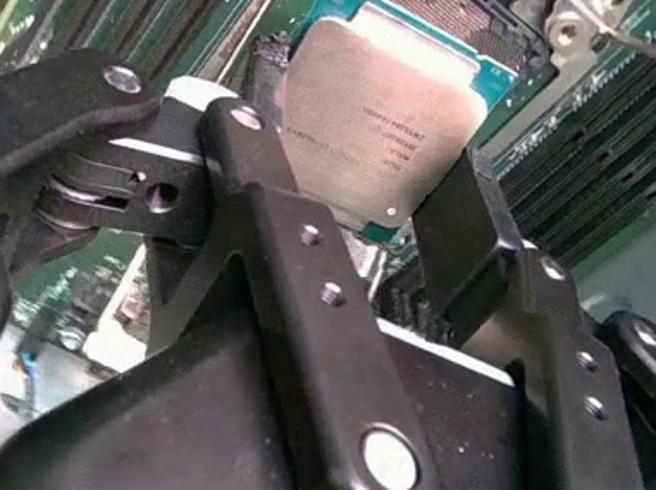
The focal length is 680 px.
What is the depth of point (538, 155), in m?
0.181
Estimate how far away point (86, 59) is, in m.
0.107
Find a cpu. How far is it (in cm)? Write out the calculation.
Location: (384, 119)
Opposite edges: (281, 64), (453, 163)
Apparent span = √((453 - 281)² + (163 - 64)²) = 198 px
Physical span ≈ 4.4 cm
Distance = focal length × physical span / apparent span = 680 × 4.4 / 198 = 15.1 cm
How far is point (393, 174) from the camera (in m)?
0.152
